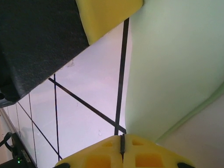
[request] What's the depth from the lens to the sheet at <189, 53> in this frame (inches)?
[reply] about 2.9 inches
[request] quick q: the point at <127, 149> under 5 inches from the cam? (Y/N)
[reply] Y
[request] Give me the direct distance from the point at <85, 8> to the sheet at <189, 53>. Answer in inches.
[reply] about 1.8 inches
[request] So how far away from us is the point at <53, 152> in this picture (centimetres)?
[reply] about 24.0 centimetres
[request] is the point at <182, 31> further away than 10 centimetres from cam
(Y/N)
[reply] N
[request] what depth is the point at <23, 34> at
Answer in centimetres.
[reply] about 6.2 centimetres
